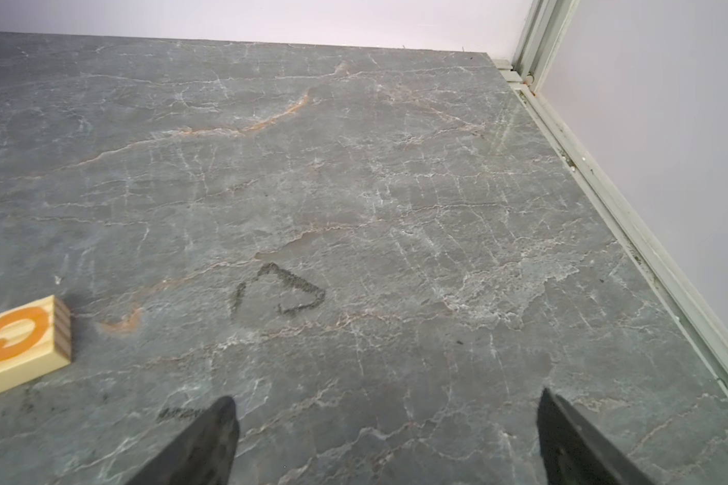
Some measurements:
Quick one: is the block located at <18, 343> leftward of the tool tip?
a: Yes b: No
a
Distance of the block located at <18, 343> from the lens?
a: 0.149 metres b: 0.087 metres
a
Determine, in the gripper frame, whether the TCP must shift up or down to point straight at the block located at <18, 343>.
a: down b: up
a
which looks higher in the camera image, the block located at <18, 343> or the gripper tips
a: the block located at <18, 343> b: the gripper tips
a
